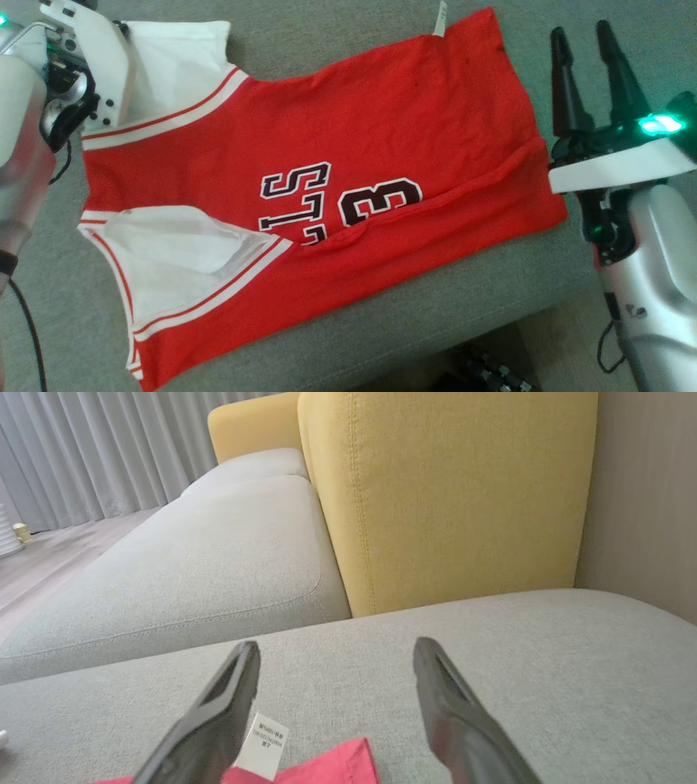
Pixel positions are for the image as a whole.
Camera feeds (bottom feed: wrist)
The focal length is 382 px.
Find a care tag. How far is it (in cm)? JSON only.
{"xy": [264, 746], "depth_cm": 21.9}
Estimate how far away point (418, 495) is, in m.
0.430
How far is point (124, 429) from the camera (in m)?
3.187
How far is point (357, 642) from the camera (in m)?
0.347
